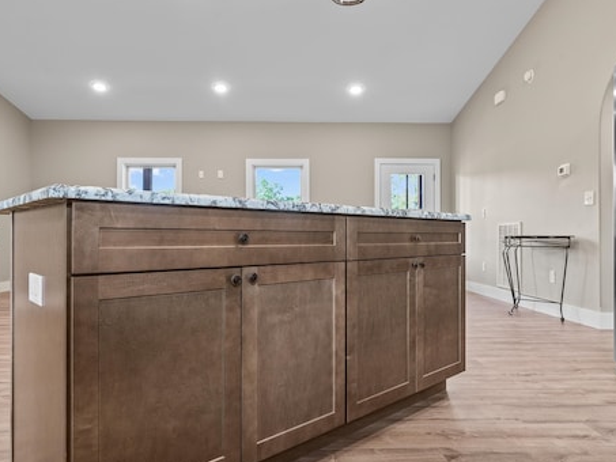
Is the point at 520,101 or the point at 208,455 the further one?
the point at 520,101

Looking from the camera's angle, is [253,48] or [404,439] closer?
[404,439]

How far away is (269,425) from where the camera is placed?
4.20 feet

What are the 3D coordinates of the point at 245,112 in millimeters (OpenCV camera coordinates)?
(-987, -1877, 6910)

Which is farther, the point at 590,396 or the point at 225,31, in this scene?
the point at 225,31

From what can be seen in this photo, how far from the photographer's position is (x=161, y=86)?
6098 mm

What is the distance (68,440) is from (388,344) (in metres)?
1.13

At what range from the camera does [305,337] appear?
1.38 metres

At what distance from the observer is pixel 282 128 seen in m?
7.32

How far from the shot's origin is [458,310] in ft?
6.79

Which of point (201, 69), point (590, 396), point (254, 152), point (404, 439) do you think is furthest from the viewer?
point (254, 152)

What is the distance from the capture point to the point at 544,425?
5.71ft

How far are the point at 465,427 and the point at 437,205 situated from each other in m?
5.94

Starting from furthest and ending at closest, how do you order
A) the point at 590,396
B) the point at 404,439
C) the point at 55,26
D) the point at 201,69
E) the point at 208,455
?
the point at 201,69 > the point at 55,26 > the point at 590,396 > the point at 404,439 > the point at 208,455

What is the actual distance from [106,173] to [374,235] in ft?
21.7

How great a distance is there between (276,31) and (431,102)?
2.83 meters

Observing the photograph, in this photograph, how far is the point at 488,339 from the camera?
10.6ft

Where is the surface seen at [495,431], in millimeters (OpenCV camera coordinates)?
(736, 787, 1692)

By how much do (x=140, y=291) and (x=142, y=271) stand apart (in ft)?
0.16

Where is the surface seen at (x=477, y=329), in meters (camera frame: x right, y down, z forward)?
(1.40, 0.81, 3.57)

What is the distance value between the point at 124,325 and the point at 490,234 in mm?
5475

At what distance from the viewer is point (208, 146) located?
7.24 meters

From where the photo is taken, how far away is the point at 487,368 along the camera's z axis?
8.18 feet
